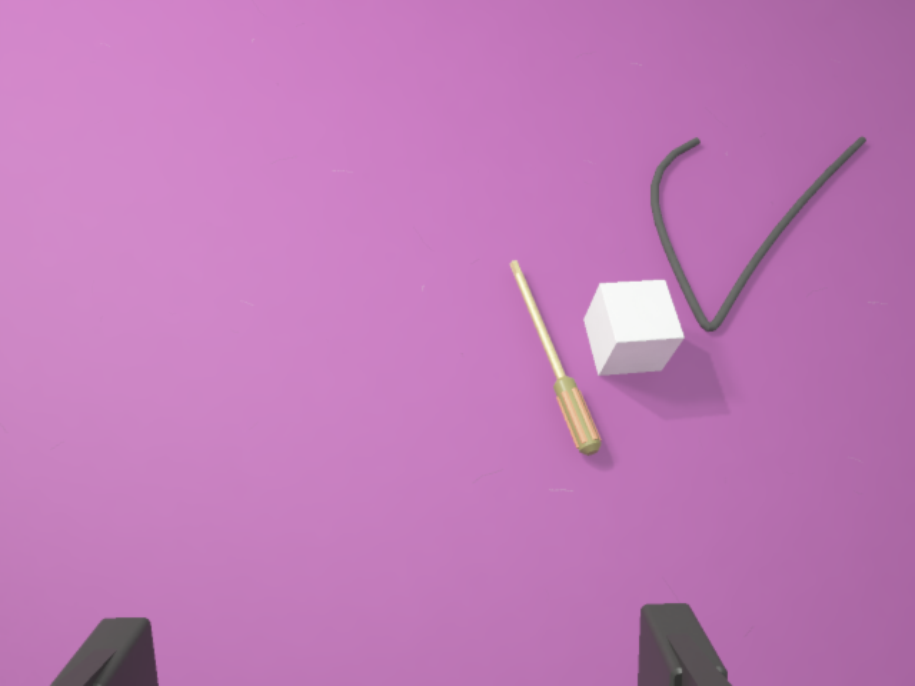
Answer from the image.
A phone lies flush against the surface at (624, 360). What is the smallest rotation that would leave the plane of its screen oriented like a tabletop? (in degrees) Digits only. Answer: 90
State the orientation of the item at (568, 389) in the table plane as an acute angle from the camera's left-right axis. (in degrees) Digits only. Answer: 73
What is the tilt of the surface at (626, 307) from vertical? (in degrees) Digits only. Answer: 90
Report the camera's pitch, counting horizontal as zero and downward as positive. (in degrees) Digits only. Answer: 59
